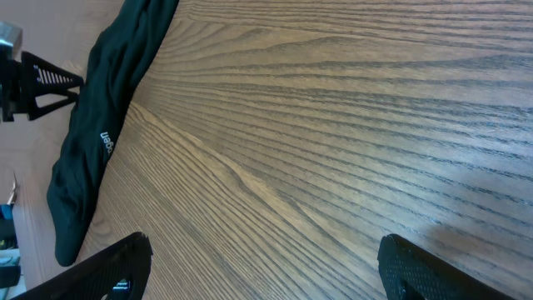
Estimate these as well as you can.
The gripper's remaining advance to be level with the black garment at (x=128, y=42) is 33.4 cm.
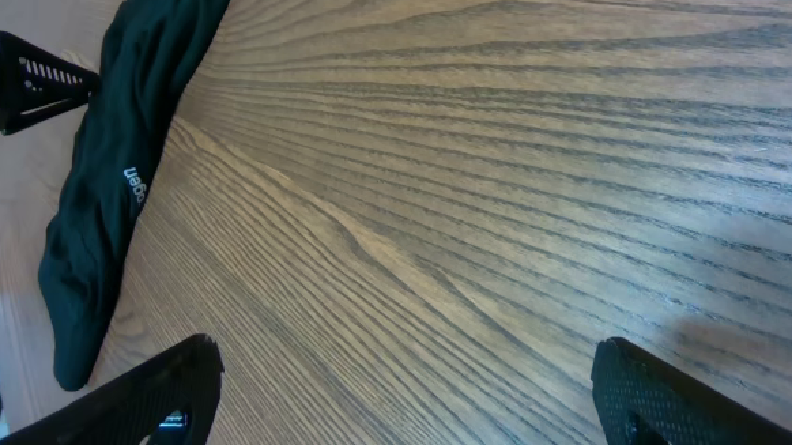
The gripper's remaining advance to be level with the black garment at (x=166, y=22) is 32.8 cm.
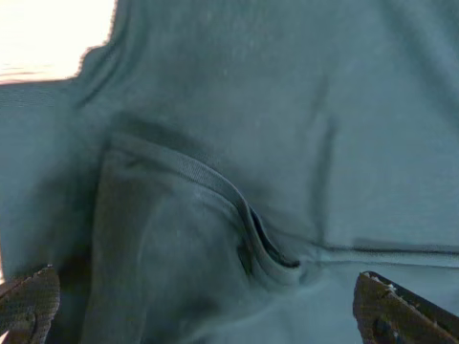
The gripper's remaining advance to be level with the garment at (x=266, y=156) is 13.4 cm.
